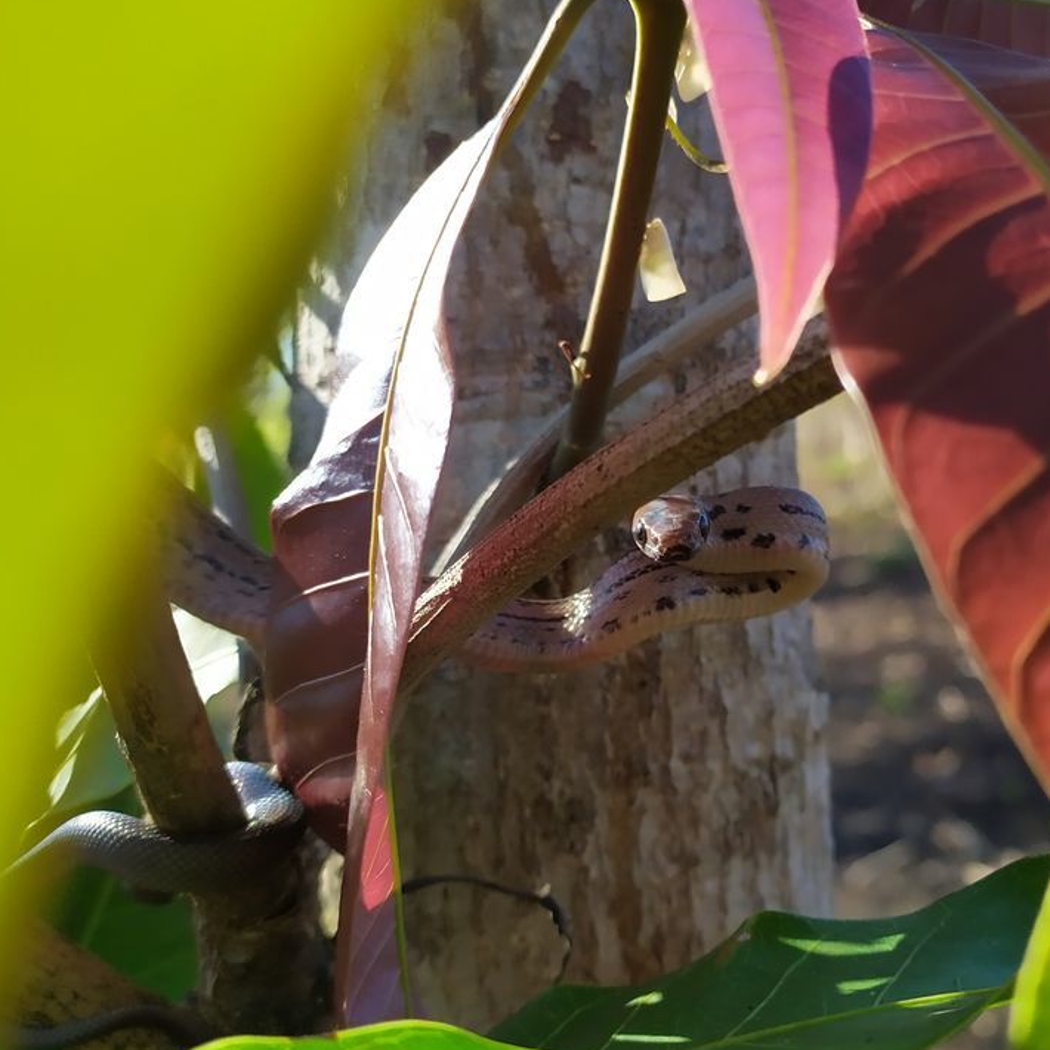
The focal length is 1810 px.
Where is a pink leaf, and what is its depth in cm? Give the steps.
Location: (340, 584)
Endpoints: (340, 1015), (462, 145)
Apparent span = sqrt((462 - 340)^2 + (1015 - 145)^2) = 879 px
Actual span: about 15.4 cm
Depth = focal length * actual span / apparent span = 1810 * 15.4 / 879 = 31.7 cm
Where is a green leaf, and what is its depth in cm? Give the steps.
Location: (802, 994)
Endpoints: (496, 1035), (1025, 941)
Apparent span = sqrt((1025 - 496)^2 + (1035 - 941)^2) = 537 px
Actual span: about 9.5 cm
Depth = focal length * actual span / apparent span = 1810 * 9.5 / 537 = 32.0 cm
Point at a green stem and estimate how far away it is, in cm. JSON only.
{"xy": [623, 216], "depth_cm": 34.3}
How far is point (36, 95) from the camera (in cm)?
13.2
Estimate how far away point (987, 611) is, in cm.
20.9
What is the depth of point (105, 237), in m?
0.132
